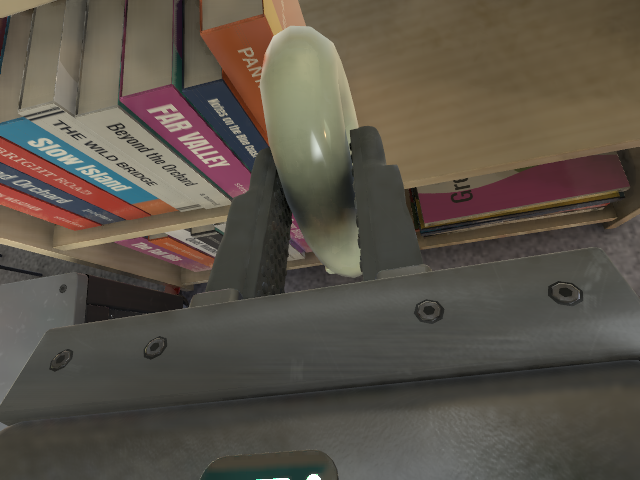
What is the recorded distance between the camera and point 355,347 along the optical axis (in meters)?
0.061

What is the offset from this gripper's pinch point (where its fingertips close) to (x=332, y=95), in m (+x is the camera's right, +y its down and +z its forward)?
(0.004, -0.012, -0.035)

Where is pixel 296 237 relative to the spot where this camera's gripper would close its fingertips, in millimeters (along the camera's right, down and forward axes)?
(-37, 28, 446)

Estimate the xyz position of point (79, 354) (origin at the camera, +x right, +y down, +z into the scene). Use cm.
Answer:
(-4.7, 2.3, 7.5)

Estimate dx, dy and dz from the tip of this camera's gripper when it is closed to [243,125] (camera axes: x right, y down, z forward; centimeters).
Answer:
(-5.9, -5.6, 14.2)

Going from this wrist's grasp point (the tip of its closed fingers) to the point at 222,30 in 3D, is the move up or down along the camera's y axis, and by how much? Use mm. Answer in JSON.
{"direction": "up", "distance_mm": 86}

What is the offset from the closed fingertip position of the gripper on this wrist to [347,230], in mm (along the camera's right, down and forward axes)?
(10, 29, -12)

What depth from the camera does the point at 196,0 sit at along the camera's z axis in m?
0.274

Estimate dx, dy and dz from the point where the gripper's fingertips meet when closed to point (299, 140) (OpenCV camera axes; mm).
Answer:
(-6, 2, -38)

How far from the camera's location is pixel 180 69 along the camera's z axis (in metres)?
0.259

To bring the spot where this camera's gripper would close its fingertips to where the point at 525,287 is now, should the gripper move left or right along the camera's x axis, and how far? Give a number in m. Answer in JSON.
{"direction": "right", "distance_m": 0.033}

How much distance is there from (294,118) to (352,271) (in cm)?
8.1

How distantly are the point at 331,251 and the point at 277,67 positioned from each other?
2.65 inches

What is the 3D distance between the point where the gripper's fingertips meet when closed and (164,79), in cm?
16.1

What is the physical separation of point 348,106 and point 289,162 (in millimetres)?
76

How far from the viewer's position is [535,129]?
14.65 inches

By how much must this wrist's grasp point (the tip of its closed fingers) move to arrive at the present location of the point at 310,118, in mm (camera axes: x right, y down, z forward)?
(-3, -4, -38)

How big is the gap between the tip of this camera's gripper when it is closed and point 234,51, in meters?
0.125

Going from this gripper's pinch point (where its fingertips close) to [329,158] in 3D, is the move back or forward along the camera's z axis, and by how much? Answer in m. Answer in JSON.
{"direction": "back", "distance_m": 0.033}

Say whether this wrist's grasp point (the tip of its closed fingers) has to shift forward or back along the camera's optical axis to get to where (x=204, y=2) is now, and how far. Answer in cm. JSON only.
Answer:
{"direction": "forward", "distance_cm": 7.3}
